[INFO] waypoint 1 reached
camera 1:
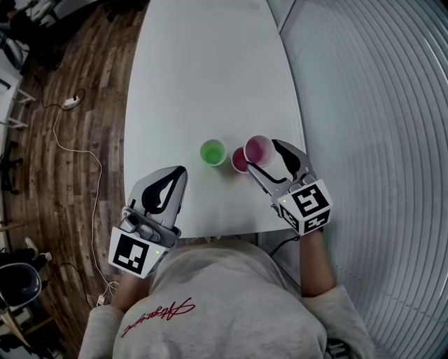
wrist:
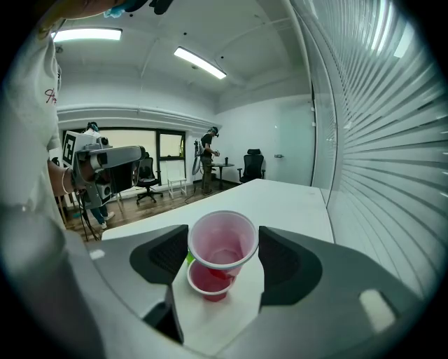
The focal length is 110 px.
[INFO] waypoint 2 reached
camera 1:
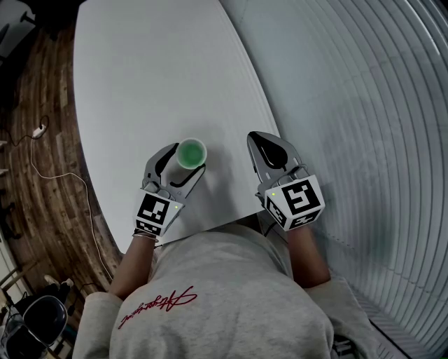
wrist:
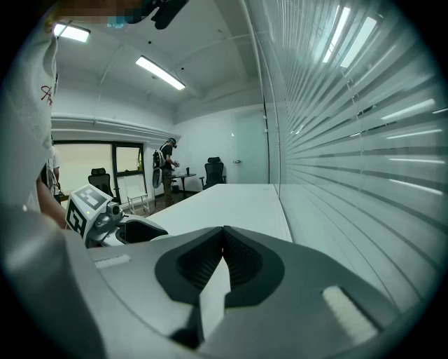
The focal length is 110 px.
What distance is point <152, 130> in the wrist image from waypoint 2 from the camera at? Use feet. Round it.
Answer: 8 feet
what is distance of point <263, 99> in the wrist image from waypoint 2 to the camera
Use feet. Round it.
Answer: 6 feet
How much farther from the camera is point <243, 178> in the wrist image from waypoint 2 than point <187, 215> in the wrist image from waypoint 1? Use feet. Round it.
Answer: 8 feet
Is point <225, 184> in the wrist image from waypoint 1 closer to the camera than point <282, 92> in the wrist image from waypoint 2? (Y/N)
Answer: N
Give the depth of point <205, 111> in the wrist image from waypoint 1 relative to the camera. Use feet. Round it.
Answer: 11 feet
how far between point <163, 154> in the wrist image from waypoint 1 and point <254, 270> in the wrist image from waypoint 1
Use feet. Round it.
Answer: 12 feet
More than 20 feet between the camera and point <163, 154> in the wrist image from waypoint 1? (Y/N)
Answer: N
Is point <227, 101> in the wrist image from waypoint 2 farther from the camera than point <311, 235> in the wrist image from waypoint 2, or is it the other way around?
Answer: point <227, 101> in the wrist image from waypoint 2
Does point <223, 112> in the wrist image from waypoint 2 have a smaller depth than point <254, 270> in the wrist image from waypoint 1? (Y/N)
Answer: N
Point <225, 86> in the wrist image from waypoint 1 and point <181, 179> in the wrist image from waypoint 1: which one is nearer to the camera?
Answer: point <181, 179> in the wrist image from waypoint 1
